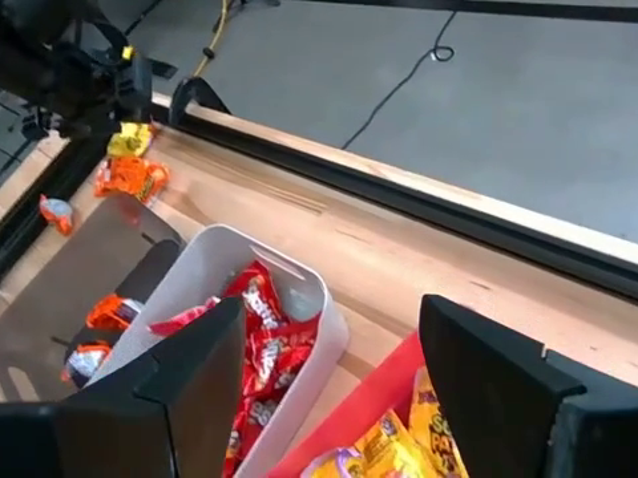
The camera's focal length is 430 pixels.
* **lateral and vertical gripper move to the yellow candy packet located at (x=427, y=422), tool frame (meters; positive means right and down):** 0.076, 0.162
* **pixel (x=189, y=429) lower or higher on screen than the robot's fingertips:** lower
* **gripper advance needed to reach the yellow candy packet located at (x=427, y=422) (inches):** 5.2
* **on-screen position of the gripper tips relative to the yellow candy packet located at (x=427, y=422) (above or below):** above
